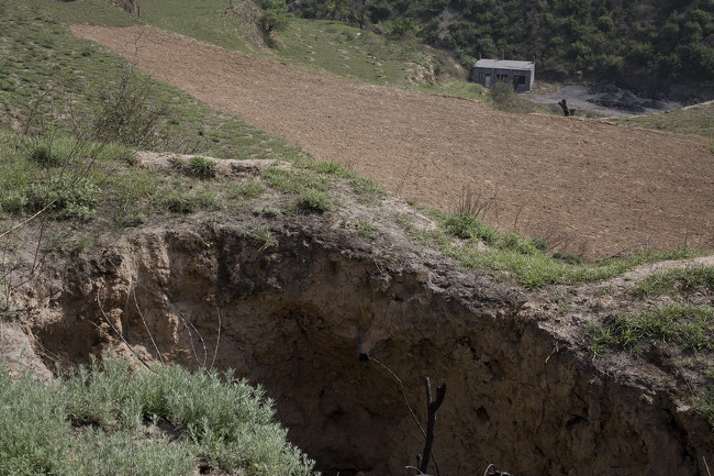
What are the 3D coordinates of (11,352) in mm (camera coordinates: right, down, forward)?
(-2466, 815, 4823)

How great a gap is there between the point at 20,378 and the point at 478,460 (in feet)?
12.5

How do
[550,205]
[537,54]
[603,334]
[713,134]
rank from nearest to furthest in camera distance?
[603,334], [550,205], [713,134], [537,54]

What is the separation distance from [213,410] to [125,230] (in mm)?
2236

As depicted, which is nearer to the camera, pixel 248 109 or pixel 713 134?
pixel 248 109

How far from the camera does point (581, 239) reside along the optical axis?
10.5 meters

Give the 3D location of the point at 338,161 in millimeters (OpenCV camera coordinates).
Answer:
(-352, -1351, 12322)

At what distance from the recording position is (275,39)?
24.6 metres

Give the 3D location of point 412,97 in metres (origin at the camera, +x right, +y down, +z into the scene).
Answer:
(1.30, -3.46, 17.41)

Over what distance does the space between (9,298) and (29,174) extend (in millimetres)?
1793

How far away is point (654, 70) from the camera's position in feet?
140

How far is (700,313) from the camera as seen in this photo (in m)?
5.47

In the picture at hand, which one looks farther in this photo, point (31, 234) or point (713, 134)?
point (713, 134)

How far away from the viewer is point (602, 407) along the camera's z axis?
532 centimetres

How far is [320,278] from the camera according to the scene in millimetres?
6402

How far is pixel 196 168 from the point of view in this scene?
7.05 metres

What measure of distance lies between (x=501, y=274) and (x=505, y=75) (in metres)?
35.3

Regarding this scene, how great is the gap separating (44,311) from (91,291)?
44 centimetres

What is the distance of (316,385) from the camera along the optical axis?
698 centimetres

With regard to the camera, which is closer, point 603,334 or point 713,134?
point 603,334

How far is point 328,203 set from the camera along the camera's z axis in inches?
263

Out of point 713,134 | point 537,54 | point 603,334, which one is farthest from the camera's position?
point 537,54

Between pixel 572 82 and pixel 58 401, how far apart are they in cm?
4301
